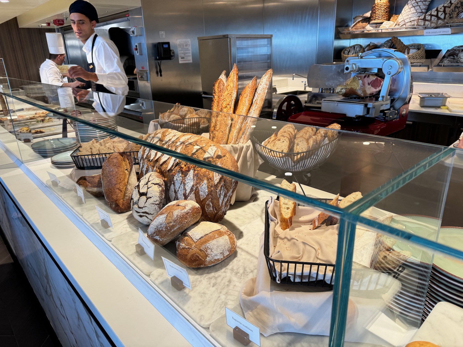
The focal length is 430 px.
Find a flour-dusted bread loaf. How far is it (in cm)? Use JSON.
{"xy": [190, 173], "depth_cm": 135.0}
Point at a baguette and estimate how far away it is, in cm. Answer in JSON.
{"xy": [226, 109], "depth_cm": 171.0}
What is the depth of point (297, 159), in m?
1.158
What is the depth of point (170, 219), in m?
1.261
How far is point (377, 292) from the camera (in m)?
0.922
